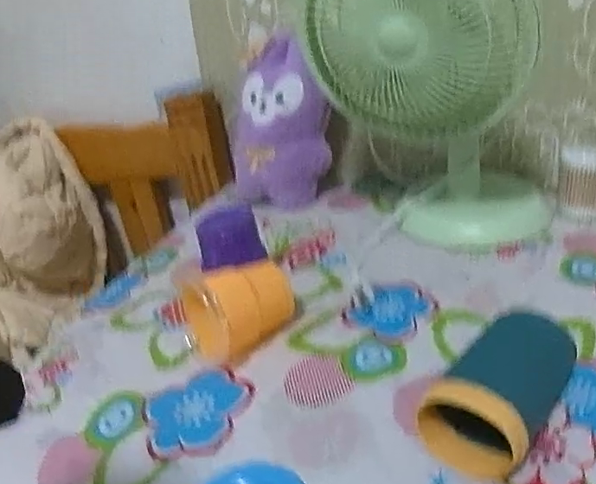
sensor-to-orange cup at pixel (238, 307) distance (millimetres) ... 391
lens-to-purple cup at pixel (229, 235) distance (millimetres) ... 451
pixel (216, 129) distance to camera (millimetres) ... 756
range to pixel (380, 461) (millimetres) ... 297
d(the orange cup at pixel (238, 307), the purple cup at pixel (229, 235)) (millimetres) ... 81
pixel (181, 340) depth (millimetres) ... 455
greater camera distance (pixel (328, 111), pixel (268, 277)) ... pixel (328, 111)
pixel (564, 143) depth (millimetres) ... 583
